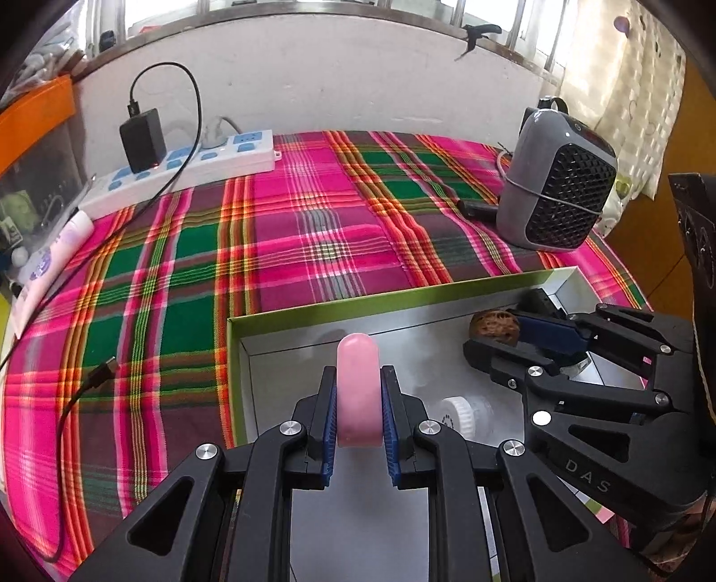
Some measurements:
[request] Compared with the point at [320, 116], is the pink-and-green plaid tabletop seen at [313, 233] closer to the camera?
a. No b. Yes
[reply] b.
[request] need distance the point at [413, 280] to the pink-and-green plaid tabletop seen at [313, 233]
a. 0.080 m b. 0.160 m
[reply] a.
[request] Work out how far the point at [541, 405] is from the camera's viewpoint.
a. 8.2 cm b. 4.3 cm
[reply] a.
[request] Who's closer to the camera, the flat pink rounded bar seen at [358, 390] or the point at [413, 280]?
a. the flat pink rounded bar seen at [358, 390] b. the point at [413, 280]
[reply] a.
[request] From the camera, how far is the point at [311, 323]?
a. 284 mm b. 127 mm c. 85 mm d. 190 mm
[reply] b.
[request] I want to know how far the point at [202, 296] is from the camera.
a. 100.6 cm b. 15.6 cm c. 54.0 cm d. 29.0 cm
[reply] b.
